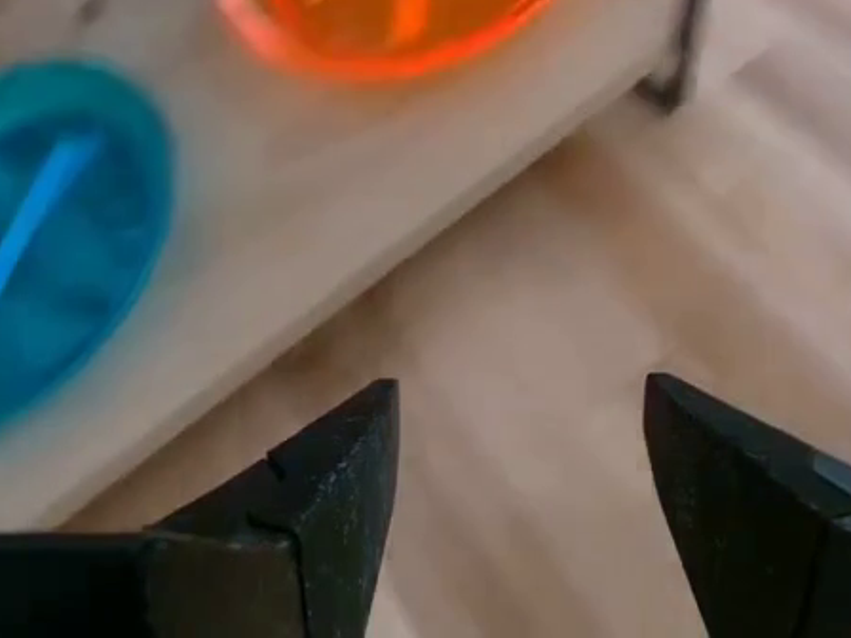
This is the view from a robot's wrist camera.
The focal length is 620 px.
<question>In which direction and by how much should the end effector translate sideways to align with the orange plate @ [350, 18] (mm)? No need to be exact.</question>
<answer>56 to the left</answer>
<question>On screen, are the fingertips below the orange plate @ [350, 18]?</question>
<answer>yes</answer>
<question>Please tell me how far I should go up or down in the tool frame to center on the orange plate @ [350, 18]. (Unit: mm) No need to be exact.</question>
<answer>73 up</answer>
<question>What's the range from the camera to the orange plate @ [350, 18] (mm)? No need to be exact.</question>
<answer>242</answer>
